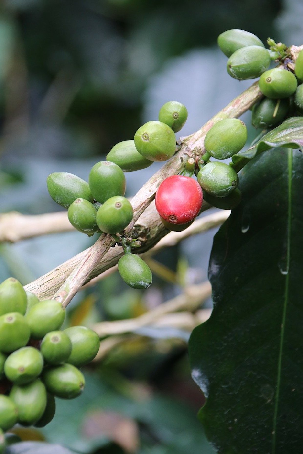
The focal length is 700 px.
Taking depth into account, the green coffee cherry located at column 128, row 156 and the cluster of green coffee cherries located at column 111, row 188 are 1.8 centimetres apart.
From where the picture was taken, the leaf midrib is about 23.0 centimetres away.
The distance between the lens and the green coffee cherry located at column 128, row 156 is 21.2 centimetres.
